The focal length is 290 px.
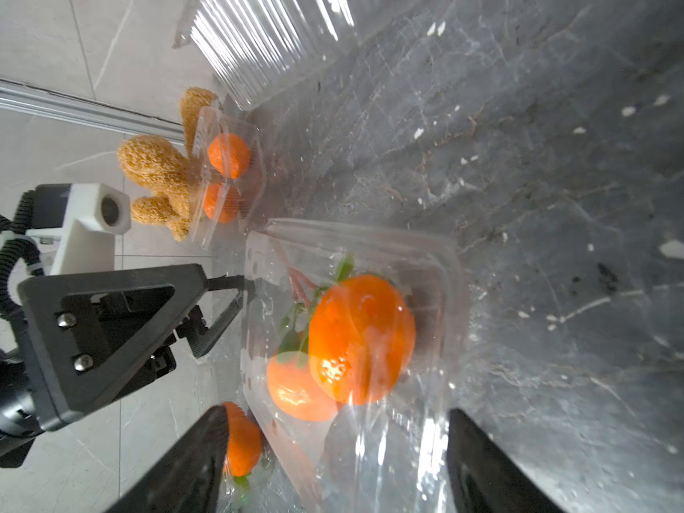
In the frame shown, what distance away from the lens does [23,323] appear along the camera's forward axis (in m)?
0.126

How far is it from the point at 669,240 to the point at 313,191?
232mm

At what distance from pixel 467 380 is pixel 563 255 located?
0.235 ft

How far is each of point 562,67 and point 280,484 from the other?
0.415 m

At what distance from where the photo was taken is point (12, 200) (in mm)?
544

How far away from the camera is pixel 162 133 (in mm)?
674

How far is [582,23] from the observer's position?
0.110 meters

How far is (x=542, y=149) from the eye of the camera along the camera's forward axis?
12.1 cm

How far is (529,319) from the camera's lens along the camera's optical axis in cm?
12.5

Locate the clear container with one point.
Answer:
(357, 231)

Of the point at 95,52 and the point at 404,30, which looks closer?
the point at 404,30

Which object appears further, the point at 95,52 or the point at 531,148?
the point at 95,52

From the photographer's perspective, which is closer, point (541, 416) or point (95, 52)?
point (541, 416)

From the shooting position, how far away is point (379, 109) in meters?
0.202

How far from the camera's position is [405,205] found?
18.2cm

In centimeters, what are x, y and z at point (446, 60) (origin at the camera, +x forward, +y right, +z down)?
(15.9, 5.7, -10.0)

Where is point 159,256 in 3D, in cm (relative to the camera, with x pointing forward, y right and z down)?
(67.4, -43.1, 0.1)

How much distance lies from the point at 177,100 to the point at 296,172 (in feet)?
1.559
